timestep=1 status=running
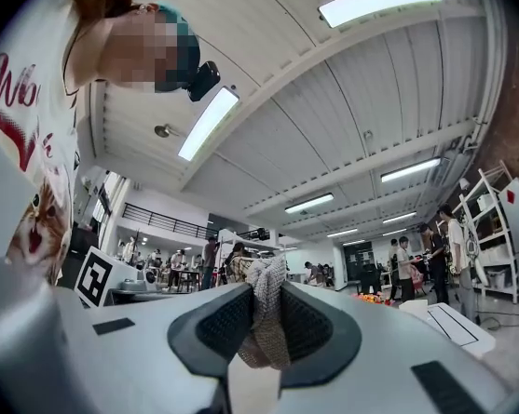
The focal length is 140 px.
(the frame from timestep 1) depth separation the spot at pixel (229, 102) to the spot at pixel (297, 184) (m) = 1.88
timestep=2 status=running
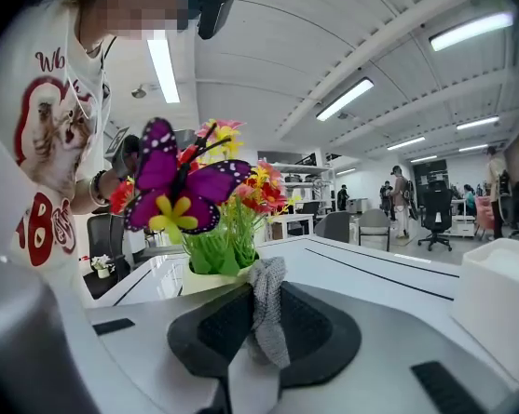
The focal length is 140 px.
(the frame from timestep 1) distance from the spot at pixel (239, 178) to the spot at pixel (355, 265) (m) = 5.73
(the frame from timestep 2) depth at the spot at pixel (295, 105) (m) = 2.50
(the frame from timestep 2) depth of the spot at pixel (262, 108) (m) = 2.63
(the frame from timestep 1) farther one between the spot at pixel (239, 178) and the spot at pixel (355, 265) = spot at pixel (355, 265)
